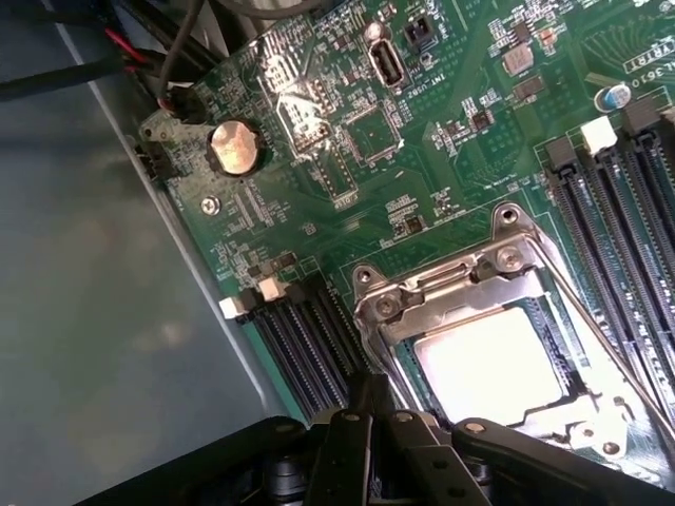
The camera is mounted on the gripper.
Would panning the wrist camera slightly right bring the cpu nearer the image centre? Yes
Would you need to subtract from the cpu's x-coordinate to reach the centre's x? Yes
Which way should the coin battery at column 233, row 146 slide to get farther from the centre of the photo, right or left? Left
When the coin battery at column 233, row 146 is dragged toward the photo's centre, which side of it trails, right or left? Left
